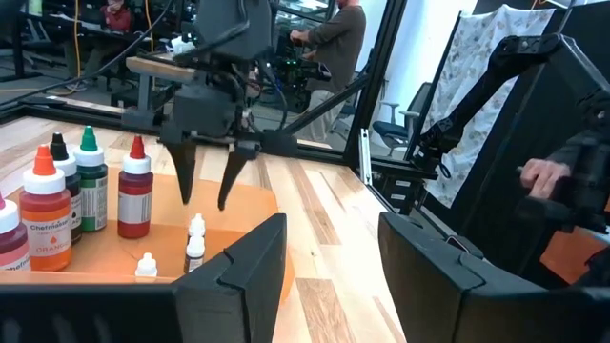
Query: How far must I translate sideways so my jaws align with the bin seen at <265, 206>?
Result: Left 0.066 m.
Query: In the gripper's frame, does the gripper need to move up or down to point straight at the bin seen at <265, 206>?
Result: Down.
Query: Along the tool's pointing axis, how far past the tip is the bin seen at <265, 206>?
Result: 0.276 m.
